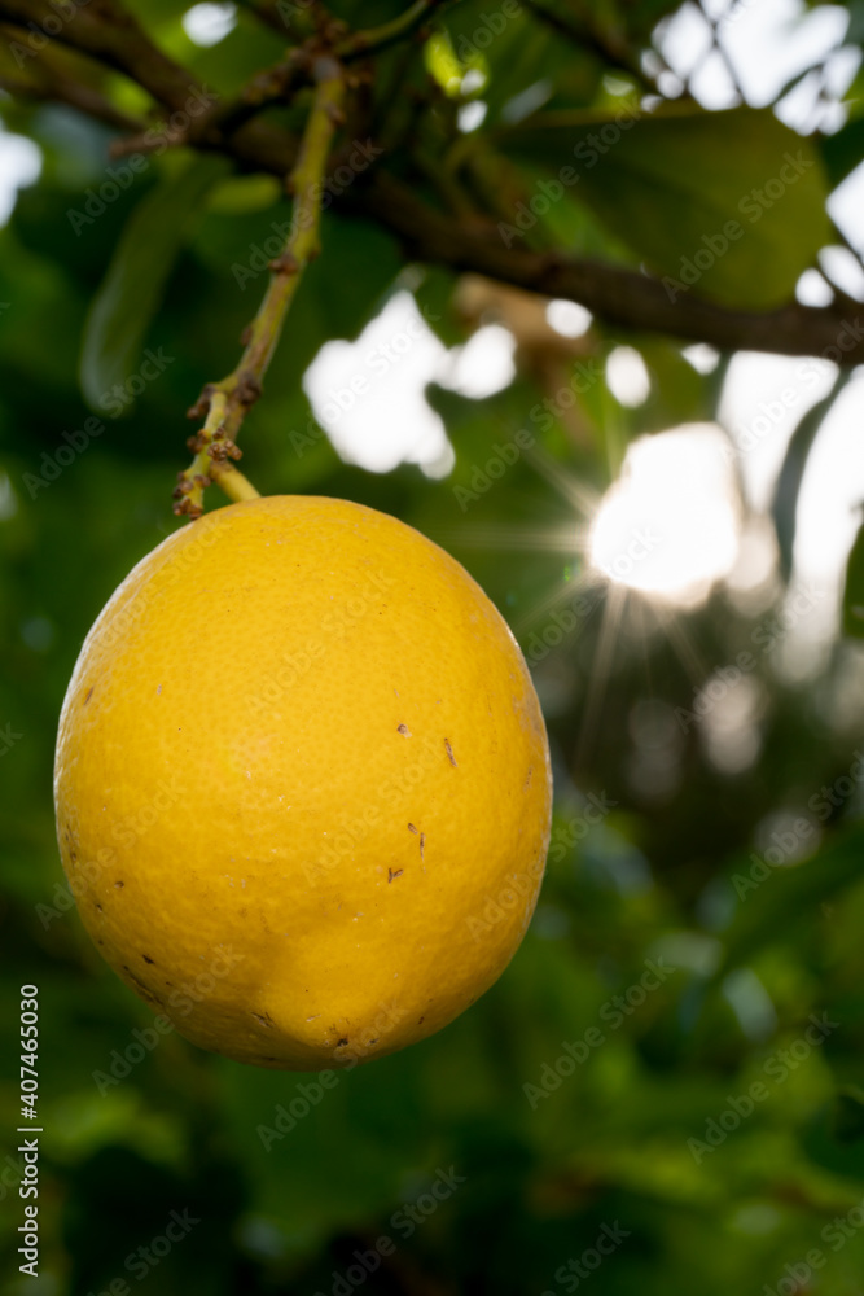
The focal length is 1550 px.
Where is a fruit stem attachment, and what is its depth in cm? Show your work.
Pixel: (271, 311)
Edges: (193, 517), (341, 66)
Span in pixels = sqrt((341 - 193)^2 + (517 - 66)^2) = 475 px
True span ≈ 6.8 cm
Distance from the camera = focal length * true span / span in pixels = 1550 * 6.8 / 475 = 22.2 cm
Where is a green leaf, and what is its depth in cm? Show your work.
Pixel: (691, 193)
Edges: (499, 134), (828, 240)
Span in pixels = sqrt((828 - 499)^2 + (240 - 134)^2) = 346 px
True span ≈ 6.9 cm
Distance from the camera = focal length * true span / span in pixels = 1550 * 6.9 / 346 = 30.9 cm
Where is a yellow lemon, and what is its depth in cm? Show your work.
Pixel: (303, 784)
Edges: (276, 497), (327, 1064)
Span in pixels = sqrt((327 - 276)^2 + (1064 - 497)^2) = 569 px
True span ≈ 7.7 cm
Distance from the camera = focal length * true span / span in pixels = 1550 * 7.7 / 569 = 21.0 cm
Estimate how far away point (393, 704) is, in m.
0.20
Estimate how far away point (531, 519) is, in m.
0.40
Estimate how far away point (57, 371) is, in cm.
38.2
